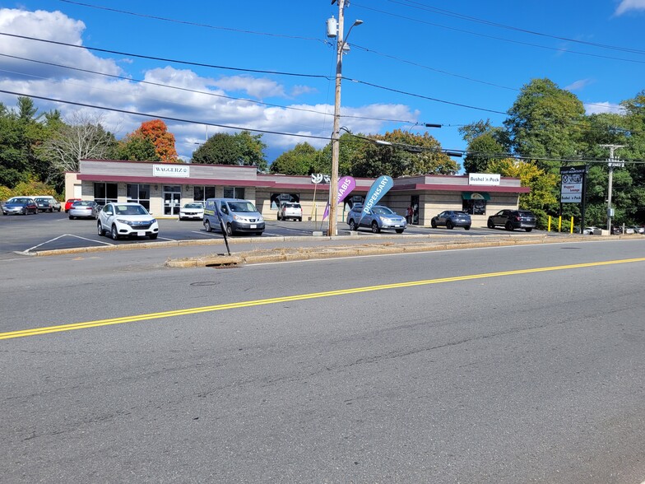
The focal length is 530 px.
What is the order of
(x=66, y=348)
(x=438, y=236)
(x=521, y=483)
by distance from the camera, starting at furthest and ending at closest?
(x=438, y=236), (x=66, y=348), (x=521, y=483)

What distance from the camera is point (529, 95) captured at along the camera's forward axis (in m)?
69.5

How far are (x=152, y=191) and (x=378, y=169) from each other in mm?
31401

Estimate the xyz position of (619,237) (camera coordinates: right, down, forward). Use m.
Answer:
(15.34, -0.23, 27.25)

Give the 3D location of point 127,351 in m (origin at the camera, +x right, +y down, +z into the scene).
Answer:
(-2.11, 1.19, 5.70)

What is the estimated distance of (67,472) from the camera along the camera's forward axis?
3.30 meters

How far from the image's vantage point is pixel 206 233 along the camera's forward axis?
87.3 ft

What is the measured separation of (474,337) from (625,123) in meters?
70.2

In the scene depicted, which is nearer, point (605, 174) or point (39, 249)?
point (39, 249)

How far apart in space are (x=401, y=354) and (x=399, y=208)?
151ft

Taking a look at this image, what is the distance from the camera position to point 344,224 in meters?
43.7

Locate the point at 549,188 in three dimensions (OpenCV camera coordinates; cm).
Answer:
(2272, -532, 5281)

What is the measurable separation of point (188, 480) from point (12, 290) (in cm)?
796

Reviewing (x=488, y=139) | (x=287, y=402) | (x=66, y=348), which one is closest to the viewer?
(x=287, y=402)

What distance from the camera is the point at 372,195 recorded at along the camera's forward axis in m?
29.0

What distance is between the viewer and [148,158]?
69.9m

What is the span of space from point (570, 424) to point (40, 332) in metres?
5.91

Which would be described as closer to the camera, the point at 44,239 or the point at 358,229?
the point at 44,239

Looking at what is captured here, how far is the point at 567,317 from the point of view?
7.73 meters

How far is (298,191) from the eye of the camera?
4884cm

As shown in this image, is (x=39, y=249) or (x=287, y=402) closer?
(x=287, y=402)

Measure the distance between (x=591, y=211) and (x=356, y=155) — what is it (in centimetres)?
2974

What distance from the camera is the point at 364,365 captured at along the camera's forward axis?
17.6ft
